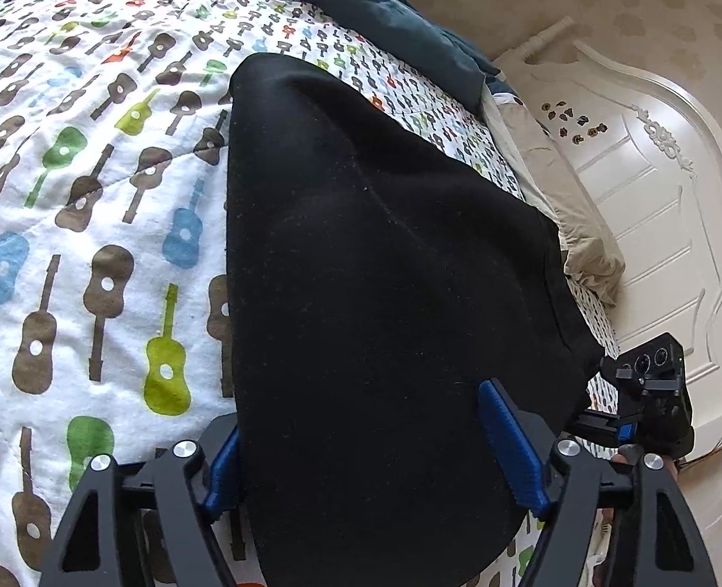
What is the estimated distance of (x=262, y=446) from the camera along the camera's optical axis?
8.2 cm

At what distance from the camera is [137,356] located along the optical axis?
88 millimetres

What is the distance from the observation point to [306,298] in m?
0.11

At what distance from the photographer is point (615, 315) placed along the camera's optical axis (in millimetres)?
647

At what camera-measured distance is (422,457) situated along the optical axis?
0.366 feet

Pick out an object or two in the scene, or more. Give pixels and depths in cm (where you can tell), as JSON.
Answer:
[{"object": "guitar-print quilt", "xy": [64, 222]}, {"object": "dark teal blanket", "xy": [378, 8]}, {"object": "white headboard", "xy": [666, 196]}, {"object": "black pants", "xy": [378, 286], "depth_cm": 12.3}]

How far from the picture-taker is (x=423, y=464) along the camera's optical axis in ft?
0.36

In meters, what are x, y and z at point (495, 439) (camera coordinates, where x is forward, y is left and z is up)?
(0.092, -0.044, -0.048)

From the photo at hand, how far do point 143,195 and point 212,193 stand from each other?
35 mm

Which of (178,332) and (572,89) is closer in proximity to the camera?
(178,332)

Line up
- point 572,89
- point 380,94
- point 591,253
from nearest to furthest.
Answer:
1. point 380,94
2. point 591,253
3. point 572,89

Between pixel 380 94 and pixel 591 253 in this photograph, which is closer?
pixel 380 94

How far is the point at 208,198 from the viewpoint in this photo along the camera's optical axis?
133mm

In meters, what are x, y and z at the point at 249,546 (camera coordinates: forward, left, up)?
(0.080, 0.040, -0.086)

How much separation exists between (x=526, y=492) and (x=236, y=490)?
0.253ft

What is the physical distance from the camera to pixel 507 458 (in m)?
0.08

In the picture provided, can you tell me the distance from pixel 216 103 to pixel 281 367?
0.555 ft

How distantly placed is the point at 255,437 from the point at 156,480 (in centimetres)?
3.3
